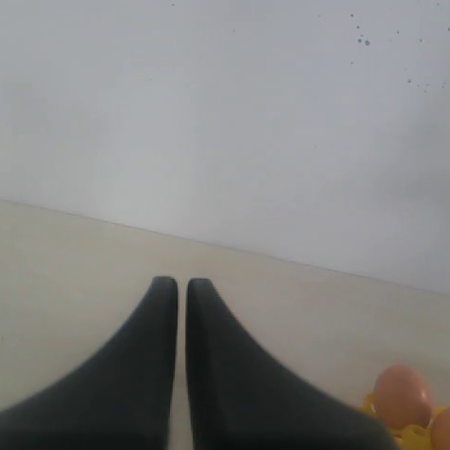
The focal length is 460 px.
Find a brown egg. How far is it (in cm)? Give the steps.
Position in the image: (400, 394)
Endpoints: (399, 364), (404, 426)
Span in the image = √((404 − 399)² + (426 − 364)²) = 62 px
Actual span ≈ 4.9 cm
Distance from the camera = focal length × actual span ÷ span in the image = 460 × 4.9 ÷ 62 = 36.4 cm
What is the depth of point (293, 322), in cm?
54.1
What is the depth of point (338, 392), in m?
0.433
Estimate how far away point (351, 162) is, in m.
0.629
